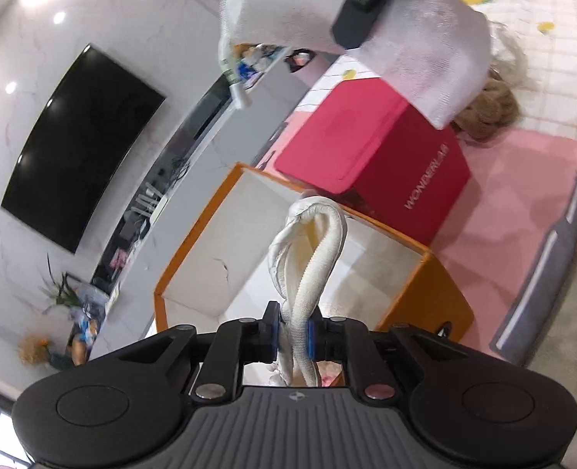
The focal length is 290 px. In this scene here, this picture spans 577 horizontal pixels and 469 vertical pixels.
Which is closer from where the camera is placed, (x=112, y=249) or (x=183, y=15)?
(x=183, y=15)

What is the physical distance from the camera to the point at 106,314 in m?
1.579

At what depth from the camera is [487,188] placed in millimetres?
233

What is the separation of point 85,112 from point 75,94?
0.465 feet

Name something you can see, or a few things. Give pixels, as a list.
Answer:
- twisted white cloth roll (314,247)
- red box (372,154)

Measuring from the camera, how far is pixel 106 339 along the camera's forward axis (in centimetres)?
161.8

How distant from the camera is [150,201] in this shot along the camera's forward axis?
5.558ft

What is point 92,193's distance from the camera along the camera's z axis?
1.455m

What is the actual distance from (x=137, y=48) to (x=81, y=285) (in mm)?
1629

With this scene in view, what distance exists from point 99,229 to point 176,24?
143.2 cm

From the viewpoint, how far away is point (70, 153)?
1.304 metres

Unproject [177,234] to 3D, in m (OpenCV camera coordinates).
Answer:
(-0.663, -0.004, 1.635)

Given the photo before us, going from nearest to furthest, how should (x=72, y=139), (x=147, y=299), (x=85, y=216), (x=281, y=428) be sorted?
(x=281, y=428), (x=72, y=139), (x=85, y=216), (x=147, y=299)

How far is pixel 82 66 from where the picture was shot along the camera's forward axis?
1.144m

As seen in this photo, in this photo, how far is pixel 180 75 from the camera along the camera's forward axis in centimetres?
152.5

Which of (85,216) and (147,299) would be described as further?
(147,299)

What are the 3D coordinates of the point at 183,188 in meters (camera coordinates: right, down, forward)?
(-0.606, -0.267, 1.563)

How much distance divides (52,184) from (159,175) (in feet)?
2.431
